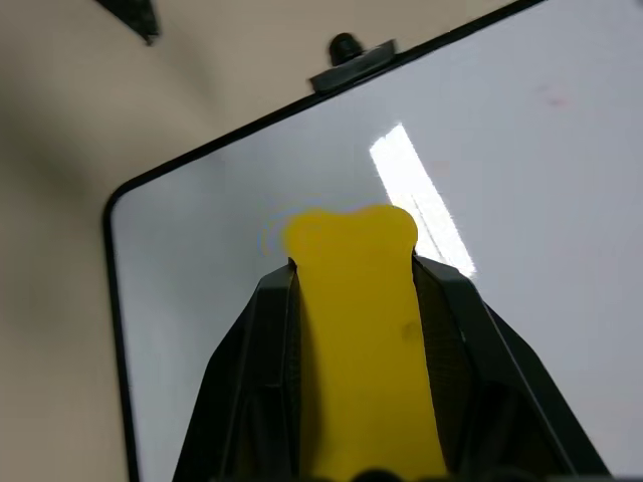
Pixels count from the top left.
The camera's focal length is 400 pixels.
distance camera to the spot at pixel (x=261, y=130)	15 centimetres
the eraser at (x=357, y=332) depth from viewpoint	9 centimetres
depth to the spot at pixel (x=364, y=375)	8 centimetres
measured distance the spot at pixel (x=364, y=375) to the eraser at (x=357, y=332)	1 centimetre
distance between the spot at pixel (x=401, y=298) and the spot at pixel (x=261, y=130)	9 centimetres
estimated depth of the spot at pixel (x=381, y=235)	10 centimetres
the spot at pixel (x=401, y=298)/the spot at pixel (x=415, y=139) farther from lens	The spot at pixel (x=415, y=139)
